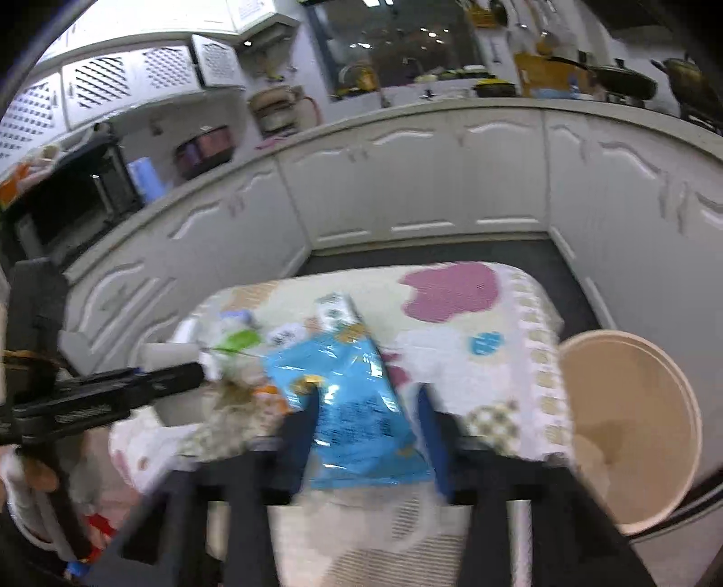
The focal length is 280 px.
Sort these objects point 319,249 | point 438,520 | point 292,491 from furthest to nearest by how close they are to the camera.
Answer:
point 319,249 → point 438,520 → point 292,491

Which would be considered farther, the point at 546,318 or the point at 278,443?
the point at 546,318

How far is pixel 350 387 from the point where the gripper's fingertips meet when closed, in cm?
5.2

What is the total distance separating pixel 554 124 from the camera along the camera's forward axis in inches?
28.65

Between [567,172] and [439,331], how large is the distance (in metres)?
1.066

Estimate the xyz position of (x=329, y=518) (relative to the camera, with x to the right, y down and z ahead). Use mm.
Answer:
(-24, 142, 164)

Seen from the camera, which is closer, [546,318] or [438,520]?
[438,520]

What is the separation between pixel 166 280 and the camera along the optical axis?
751 mm

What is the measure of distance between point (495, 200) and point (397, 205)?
0.506m

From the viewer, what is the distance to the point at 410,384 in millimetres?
239

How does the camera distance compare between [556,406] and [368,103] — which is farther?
[368,103]

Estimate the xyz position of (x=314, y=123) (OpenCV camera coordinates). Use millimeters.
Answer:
(-334, -1357, 1543)

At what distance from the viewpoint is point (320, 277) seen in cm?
42.8

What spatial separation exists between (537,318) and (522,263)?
1.060 metres

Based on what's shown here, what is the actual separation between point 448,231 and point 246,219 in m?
0.998

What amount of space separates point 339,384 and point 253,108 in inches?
78.74

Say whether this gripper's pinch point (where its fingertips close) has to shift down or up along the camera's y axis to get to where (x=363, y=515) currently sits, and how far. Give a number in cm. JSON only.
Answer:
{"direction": "down", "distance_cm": 9.9}

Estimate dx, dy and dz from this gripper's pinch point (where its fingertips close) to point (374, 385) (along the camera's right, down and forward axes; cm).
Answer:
(0.6, 0.5, 4.7)

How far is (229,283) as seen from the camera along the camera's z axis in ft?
3.397

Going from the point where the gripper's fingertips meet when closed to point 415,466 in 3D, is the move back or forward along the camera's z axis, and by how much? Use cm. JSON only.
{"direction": "forward", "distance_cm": 2.3}

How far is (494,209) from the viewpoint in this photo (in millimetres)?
1204

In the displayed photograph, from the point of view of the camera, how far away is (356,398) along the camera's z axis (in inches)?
6.82

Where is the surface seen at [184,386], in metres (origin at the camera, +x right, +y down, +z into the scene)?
(-0.118, 0.043, 0.152)

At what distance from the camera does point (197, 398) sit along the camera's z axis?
0.548 feet

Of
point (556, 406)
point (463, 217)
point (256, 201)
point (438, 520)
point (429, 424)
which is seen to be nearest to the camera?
point (429, 424)

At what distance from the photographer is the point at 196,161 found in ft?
3.185

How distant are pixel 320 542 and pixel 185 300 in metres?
0.926
